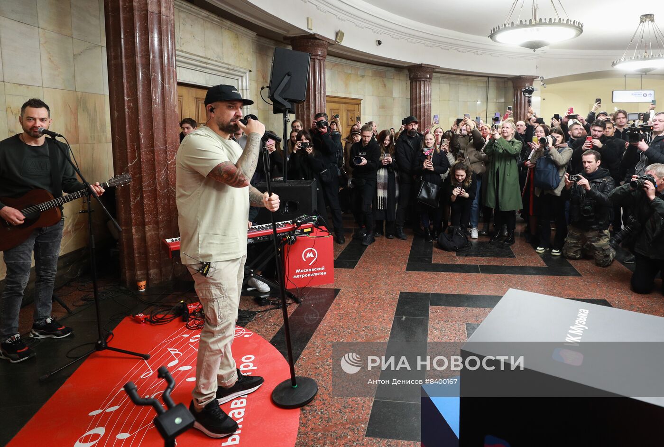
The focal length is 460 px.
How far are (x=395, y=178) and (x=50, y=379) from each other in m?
5.25

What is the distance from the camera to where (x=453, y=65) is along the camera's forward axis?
13109mm

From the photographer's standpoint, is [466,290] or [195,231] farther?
[466,290]

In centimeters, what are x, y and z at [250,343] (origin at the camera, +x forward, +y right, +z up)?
(342, -60, -88)

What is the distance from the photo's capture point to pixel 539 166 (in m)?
6.00

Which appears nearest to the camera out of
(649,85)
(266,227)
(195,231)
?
(195,231)

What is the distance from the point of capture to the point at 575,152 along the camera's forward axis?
614 cm

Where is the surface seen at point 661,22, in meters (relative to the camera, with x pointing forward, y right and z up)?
(11.55, 8.21, 5.00)

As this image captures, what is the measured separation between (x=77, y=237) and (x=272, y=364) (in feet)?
11.3

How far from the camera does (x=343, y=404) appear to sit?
2600 mm

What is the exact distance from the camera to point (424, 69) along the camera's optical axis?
12.6 metres

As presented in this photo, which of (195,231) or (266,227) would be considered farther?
(266,227)

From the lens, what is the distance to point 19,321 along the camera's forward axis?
157 inches

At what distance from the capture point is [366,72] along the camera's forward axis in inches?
480

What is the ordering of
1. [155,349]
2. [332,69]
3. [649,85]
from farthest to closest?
1. [649,85]
2. [332,69]
3. [155,349]

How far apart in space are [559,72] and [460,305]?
13.6 m

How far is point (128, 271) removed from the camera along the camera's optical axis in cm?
483

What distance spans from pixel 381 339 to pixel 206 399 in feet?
4.86

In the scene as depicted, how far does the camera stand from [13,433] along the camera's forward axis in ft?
7.97

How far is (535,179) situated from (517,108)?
31.6ft

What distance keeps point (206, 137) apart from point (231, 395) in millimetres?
1448

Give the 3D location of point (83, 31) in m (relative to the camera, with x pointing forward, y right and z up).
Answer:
(5.24, -2.81, 2.18)

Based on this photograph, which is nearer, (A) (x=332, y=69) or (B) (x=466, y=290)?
(B) (x=466, y=290)
